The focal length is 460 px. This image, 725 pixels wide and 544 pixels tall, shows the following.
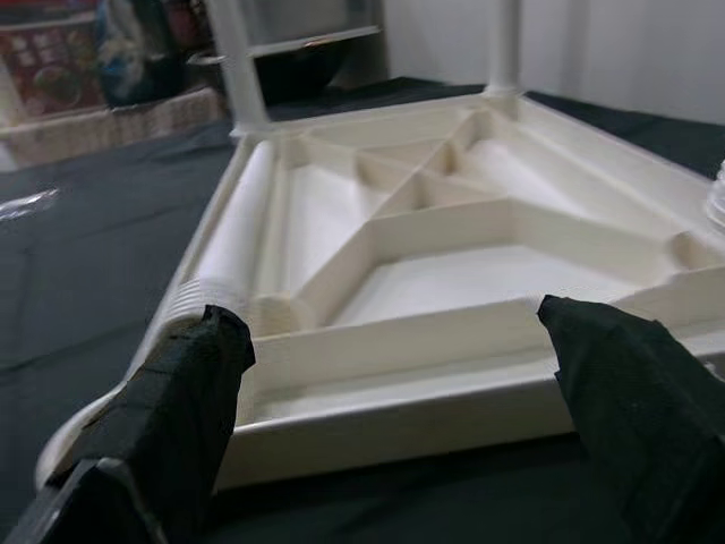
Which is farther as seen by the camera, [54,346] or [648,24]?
[648,24]

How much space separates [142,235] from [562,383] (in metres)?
0.435

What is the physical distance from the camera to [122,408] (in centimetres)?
6.5

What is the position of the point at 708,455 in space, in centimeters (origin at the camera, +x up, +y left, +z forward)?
(-2.4, -4.5, 6.1)

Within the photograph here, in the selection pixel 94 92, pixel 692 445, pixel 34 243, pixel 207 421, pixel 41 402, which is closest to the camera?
pixel 692 445

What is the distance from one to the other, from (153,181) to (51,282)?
0.754ft

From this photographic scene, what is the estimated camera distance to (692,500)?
0.201 feet

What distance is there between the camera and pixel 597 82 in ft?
2.017

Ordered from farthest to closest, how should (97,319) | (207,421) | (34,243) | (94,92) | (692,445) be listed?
(94,92), (34,243), (97,319), (207,421), (692,445)

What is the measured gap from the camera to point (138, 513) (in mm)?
61

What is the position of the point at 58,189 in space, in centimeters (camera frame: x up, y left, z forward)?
(10.9, 41.0, 60.9)

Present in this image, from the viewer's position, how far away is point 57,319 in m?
0.335

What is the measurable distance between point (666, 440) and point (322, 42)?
988 millimetres

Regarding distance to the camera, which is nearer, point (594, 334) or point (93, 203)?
point (594, 334)

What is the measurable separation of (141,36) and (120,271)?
96.6cm

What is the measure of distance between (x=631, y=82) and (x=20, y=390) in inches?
27.27

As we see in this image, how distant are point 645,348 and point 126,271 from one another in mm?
396

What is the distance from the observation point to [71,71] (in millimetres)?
1053

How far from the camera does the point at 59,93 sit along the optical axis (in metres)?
1.060

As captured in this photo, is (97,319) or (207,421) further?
(97,319)

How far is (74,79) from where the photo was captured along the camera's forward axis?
106.0 cm

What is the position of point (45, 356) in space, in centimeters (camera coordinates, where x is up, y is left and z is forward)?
(-5.5, 20.9, 29.9)

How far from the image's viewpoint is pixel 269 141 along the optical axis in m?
0.558
